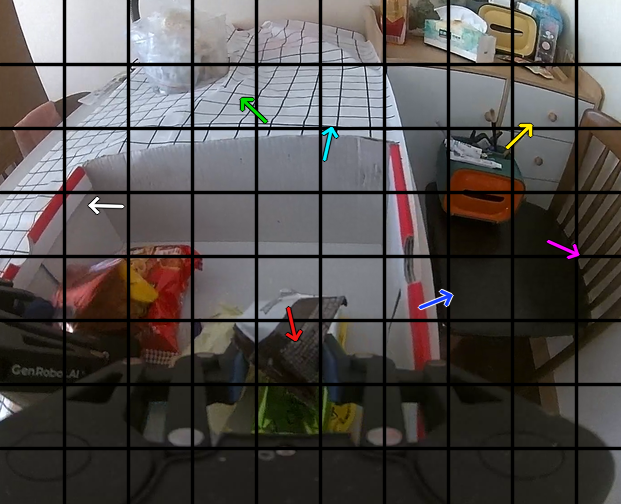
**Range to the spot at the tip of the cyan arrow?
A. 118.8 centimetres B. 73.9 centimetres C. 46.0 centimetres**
C

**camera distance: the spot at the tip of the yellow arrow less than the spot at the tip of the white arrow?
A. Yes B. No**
B

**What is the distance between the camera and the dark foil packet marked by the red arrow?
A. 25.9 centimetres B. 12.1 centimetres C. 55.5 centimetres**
B

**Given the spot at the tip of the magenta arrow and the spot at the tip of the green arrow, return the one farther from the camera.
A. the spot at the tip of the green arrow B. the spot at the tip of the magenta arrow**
B

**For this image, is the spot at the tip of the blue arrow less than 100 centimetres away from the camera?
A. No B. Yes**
B

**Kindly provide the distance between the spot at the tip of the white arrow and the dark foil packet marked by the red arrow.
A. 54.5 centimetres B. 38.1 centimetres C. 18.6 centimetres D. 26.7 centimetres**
D

